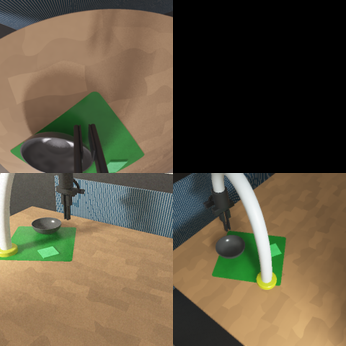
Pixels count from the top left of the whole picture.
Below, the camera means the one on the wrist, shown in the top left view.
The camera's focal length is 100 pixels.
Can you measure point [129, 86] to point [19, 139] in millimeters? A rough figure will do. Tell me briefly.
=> Straight line: 265 mm.
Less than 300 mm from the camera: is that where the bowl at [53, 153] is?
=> yes
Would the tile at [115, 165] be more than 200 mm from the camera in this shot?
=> yes
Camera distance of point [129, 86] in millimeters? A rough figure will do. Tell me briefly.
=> 175 mm, roughly.
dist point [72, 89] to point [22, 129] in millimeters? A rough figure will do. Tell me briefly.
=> Straight line: 143 mm.
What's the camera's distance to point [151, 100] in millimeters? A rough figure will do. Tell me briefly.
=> Somewhere near 192 mm.
